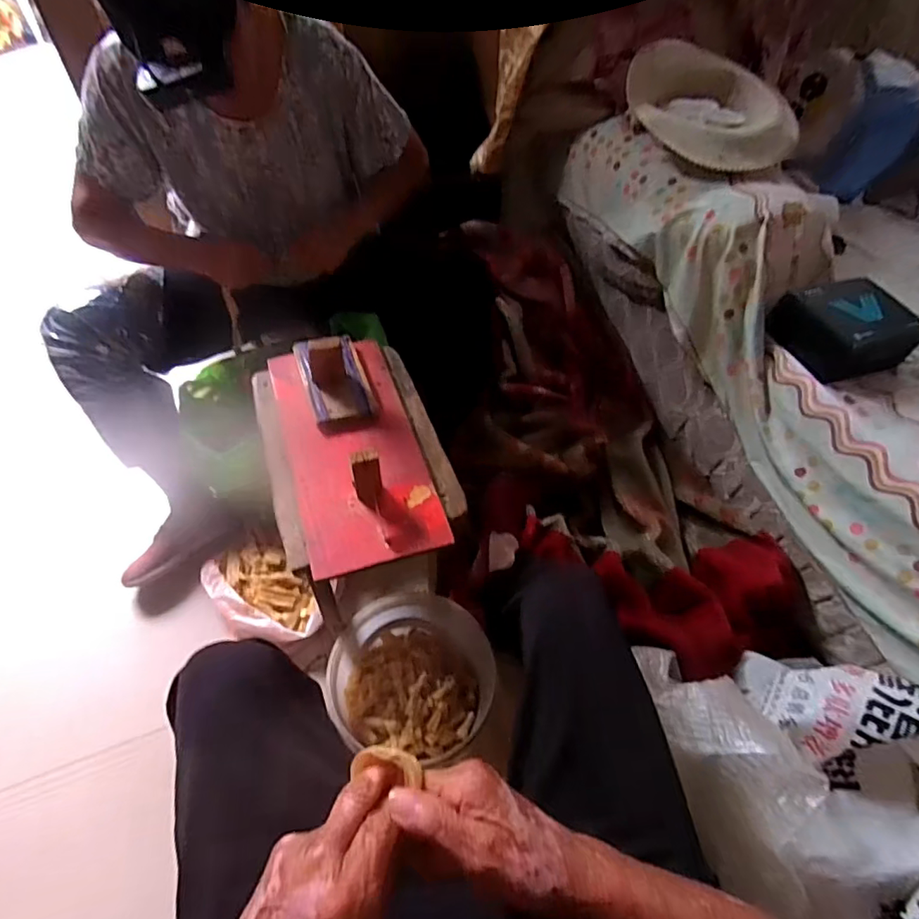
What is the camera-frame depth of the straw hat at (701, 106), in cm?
100.5
